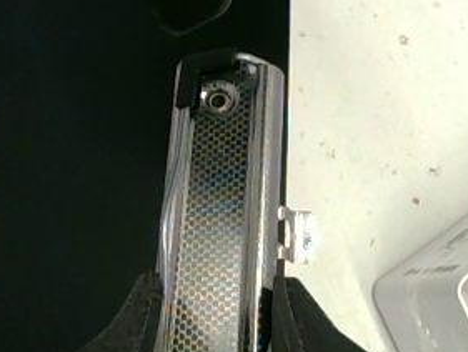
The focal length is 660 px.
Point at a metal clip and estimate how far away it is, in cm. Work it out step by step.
Position in the image: (302, 236)
Edges: (298, 211), (298, 262)
Size in the image = 262 - 211 = 51 px
Real size ≈ 1.2 cm
Depth = focal length · real size / size in the image = 660 · 1.2 / 51 = 15.5 cm
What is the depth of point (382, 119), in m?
0.420
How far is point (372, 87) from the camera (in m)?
0.420
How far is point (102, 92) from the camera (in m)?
0.184
